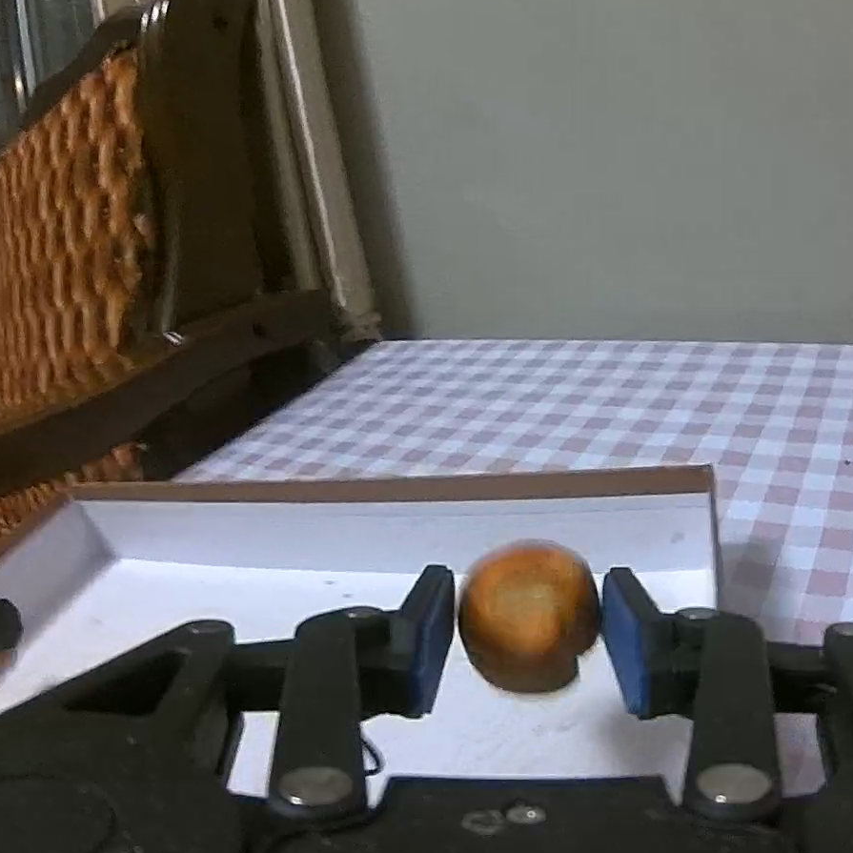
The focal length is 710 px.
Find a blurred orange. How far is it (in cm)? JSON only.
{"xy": [530, 614], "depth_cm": 12.5}
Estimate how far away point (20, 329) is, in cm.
69.0
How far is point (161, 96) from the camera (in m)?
0.514
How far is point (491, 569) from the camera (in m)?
0.133
